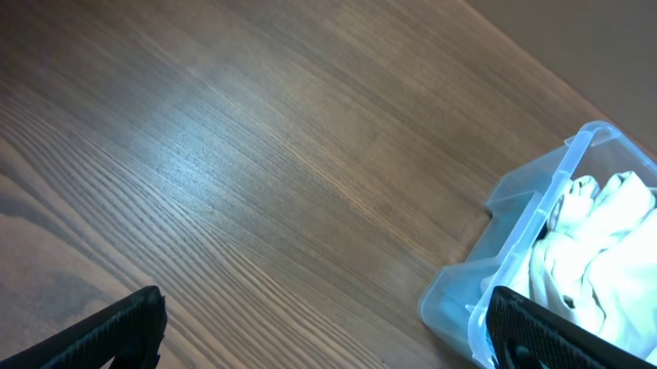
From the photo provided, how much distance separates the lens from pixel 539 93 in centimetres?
51.0

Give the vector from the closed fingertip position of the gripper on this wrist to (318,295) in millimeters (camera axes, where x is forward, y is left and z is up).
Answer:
(275, 10, -89)

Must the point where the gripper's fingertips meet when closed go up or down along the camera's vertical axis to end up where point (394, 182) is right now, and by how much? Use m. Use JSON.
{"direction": "up", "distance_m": 0.037}

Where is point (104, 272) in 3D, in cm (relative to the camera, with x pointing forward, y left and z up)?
(33.1, 22.5, -8.7)

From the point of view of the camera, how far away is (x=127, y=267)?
0.34 metres

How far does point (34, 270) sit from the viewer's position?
0.32m

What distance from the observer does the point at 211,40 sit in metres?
0.41

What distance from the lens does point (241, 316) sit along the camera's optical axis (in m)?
0.35

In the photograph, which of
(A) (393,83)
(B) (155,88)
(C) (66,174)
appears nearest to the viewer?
(C) (66,174)

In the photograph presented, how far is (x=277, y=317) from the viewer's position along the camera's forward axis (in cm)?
35.5

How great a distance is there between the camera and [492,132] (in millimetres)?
473

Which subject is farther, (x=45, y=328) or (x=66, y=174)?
(x=66, y=174)

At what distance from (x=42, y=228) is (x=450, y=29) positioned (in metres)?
0.57

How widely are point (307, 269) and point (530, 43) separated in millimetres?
483

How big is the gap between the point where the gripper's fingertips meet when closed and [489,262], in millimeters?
264

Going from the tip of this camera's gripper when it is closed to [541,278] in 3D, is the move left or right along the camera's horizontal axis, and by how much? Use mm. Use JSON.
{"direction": "right", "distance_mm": 194}

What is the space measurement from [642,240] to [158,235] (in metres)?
0.47

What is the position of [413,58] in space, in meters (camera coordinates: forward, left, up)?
(0.474, -0.120, 0.181)

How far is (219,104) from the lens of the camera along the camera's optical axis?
15.63 inches

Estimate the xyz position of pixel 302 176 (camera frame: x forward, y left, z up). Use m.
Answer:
(0.398, 0.032, 0.010)

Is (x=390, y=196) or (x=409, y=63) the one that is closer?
(x=390, y=196)

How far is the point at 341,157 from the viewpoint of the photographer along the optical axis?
0.41 metres

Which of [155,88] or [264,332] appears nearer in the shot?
[264,332]

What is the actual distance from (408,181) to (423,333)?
18.2 centimetres

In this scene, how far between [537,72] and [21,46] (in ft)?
2.25

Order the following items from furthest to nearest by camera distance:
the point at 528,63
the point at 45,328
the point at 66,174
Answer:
the point at 528,63 → the point at 66,174 → the point at 45,328

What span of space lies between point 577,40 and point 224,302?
0.58 meters
